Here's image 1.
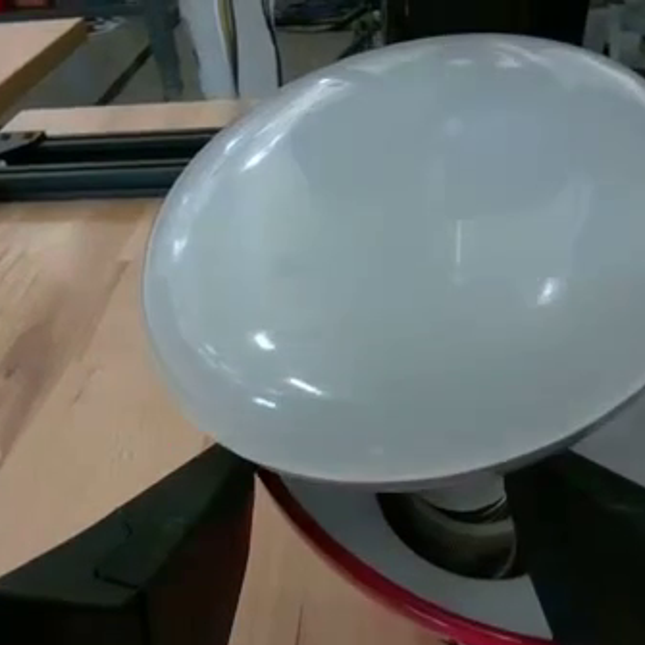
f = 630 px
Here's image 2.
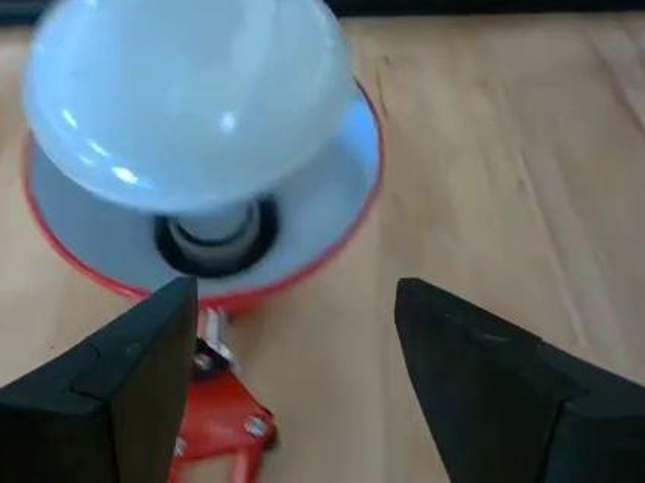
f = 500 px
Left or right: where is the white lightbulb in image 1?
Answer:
right
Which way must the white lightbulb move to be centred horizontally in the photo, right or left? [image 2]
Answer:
right
